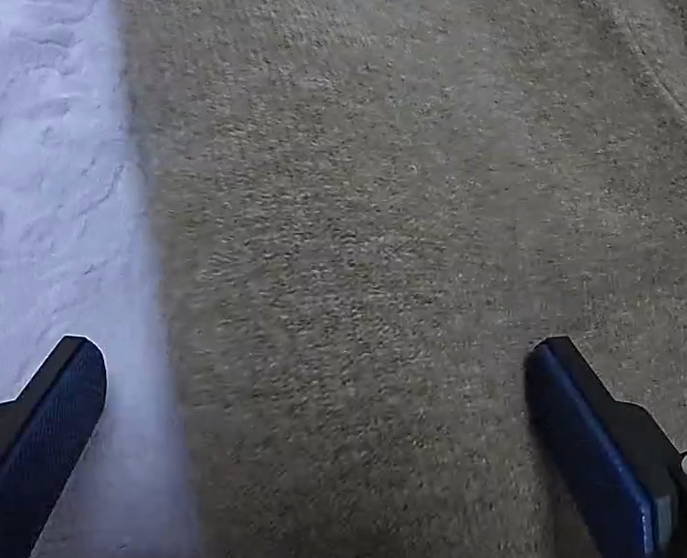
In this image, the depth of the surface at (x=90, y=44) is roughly 0.156 metres.
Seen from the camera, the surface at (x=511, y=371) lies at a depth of 0.111 metres.
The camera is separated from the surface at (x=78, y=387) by 0.106 metres.
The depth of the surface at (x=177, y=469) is 0.133 metres.
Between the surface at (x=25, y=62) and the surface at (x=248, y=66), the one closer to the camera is the surface at (x=248, y=66).
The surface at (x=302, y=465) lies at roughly 0.092 metres from the camera.
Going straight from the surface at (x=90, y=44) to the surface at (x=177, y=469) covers 0.122 metres.
